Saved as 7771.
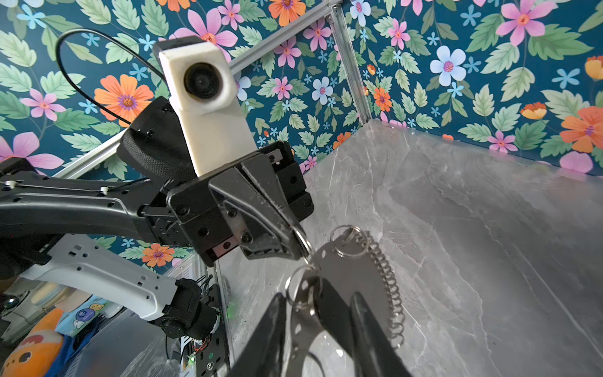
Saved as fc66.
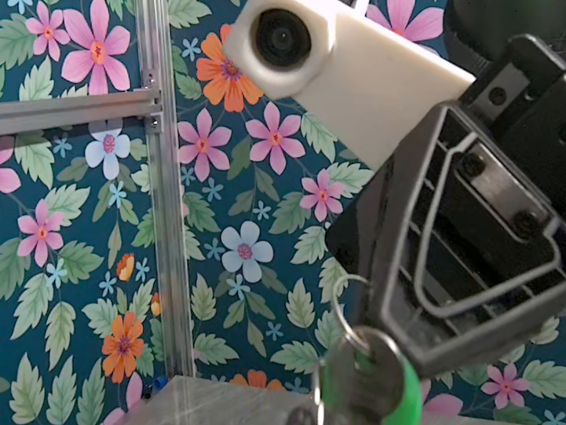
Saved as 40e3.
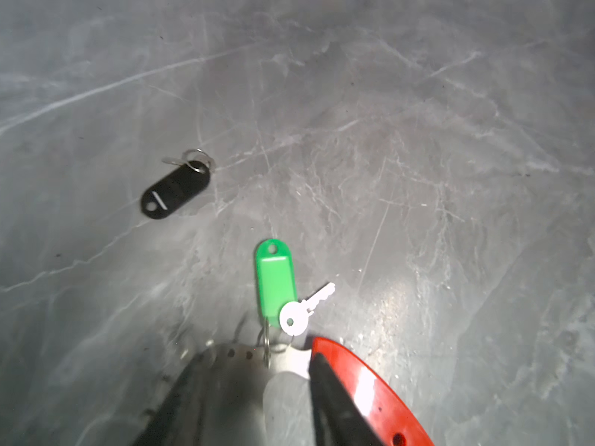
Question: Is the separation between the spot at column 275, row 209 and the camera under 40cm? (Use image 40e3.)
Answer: yes

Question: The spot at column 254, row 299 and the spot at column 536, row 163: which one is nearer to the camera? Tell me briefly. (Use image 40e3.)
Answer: I'd say the spot at column 254, row 299.

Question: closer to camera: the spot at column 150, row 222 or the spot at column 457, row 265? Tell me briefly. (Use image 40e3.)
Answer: The spot at column 150, row 222 sits closer.

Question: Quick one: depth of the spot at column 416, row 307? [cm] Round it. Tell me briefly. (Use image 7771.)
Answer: The camera is 36cm from the spot at column 416, row 307.

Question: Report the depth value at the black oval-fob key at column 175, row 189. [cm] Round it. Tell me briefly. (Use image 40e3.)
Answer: It's about 15cm away.

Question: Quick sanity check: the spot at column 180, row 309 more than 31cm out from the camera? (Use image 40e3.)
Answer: no

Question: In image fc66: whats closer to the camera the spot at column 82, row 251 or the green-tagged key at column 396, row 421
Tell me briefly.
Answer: the green-tagged key at column 396, row 421

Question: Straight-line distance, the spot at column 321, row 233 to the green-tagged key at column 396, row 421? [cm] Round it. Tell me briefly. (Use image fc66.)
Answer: Best guess: 68cm.

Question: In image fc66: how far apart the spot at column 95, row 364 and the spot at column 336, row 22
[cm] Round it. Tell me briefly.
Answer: Looks like 67cm.

